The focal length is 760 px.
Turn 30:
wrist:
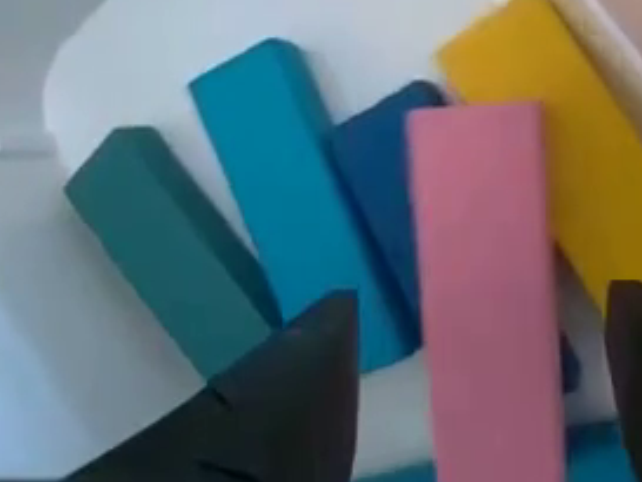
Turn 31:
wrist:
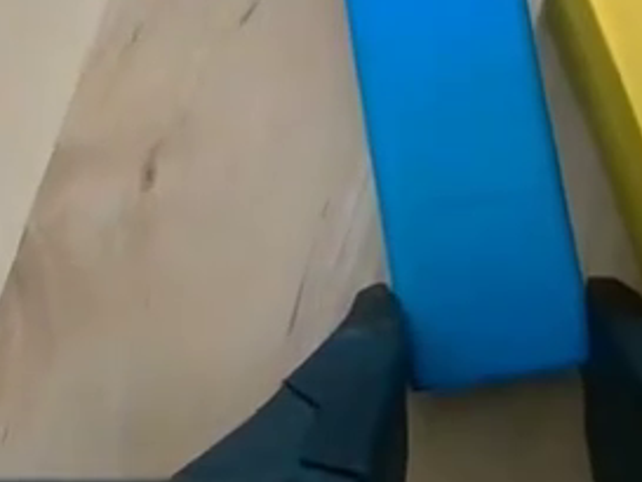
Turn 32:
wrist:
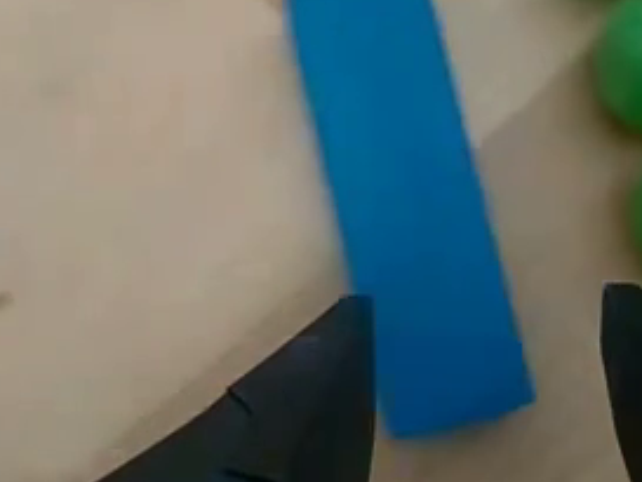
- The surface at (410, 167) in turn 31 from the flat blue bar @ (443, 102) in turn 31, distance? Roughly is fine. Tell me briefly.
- That's roughly 1 centimetre.
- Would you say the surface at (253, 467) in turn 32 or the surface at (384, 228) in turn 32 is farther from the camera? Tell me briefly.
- Probably the surface at (384, 228) in turn 32.
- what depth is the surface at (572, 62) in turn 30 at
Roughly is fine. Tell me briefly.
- It's roughly 14 centimetres from the lens.
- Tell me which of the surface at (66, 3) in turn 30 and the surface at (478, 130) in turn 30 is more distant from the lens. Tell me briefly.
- The surface at (66, 3) in turn 30, it's more distant.
